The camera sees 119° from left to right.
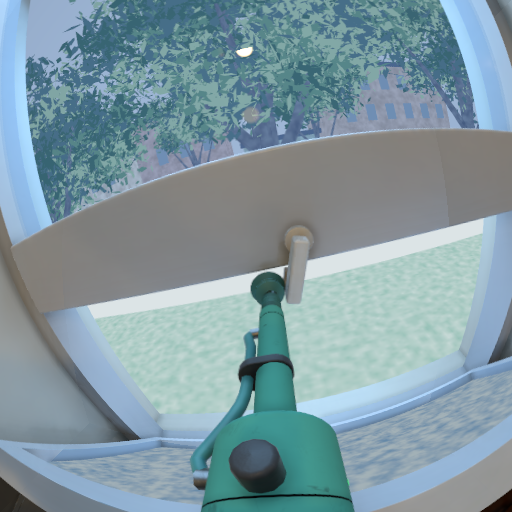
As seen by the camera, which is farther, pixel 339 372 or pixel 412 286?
pixel 412 286

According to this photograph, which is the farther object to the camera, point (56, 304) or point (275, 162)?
point (56, 304)

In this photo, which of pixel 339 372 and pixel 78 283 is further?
pixel 339 372

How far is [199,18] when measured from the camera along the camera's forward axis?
2740 millimetres

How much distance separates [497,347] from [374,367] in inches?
77.32

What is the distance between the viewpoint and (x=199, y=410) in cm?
197.3

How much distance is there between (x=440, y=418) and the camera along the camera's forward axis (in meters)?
0.215

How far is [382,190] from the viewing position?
20.4 cm

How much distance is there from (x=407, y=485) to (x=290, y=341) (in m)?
2.721

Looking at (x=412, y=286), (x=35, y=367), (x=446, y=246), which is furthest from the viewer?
(x=446, y=246)

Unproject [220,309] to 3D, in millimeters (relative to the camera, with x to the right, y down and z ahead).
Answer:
(-539, 812, 3664)

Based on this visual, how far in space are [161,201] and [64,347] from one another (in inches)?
12.24

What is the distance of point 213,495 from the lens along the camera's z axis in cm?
4.1

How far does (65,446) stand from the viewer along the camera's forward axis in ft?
0.653

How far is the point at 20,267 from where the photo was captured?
0.236 meters

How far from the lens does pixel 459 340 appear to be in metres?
1.805

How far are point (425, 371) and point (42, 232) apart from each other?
0.800 meters

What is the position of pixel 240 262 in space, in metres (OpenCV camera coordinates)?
(-0.014, 0.006, 0.230)

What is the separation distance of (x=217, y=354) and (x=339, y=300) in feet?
5.627

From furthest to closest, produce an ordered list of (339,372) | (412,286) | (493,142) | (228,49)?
1. (228,49)
2. (412,286)
3. (339,372)
4. (493,142)

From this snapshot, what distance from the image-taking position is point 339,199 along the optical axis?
0.683 feet

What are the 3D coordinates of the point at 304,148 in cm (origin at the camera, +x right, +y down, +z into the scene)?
(4.1, -9.1, 19.3)

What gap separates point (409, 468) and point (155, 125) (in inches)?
748.76
